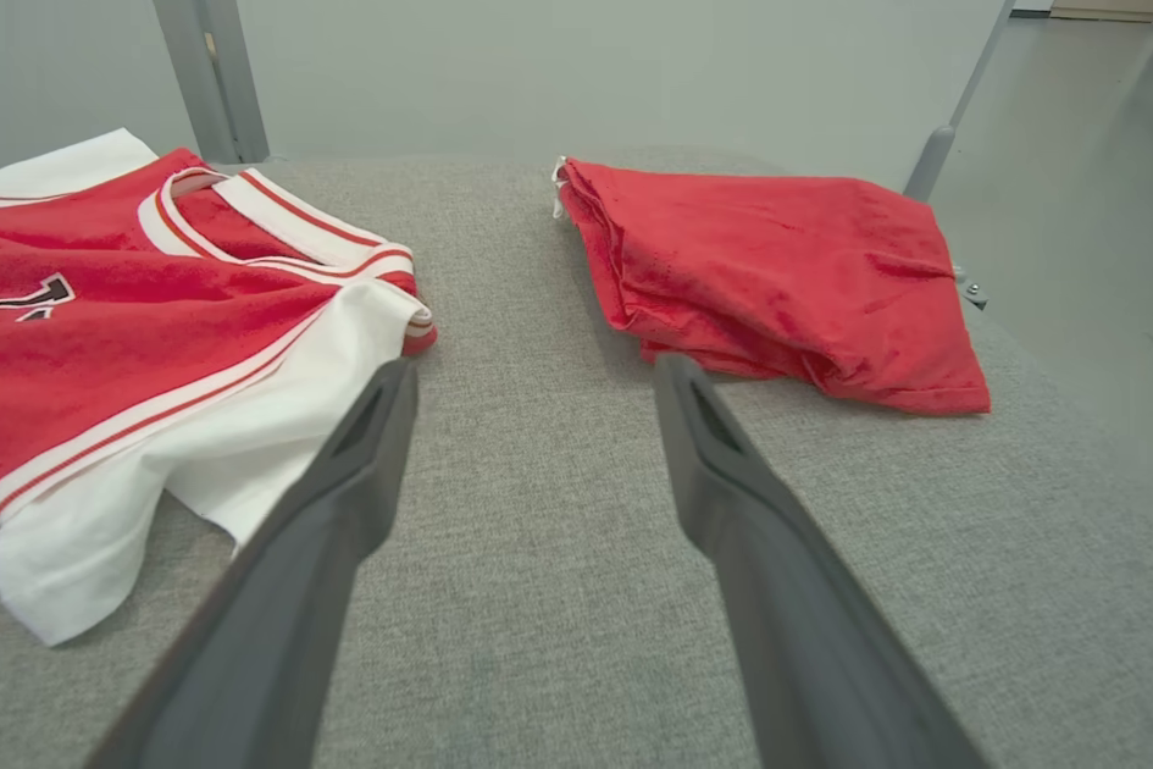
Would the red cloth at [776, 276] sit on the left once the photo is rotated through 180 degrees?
yes

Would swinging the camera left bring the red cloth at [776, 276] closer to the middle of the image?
no

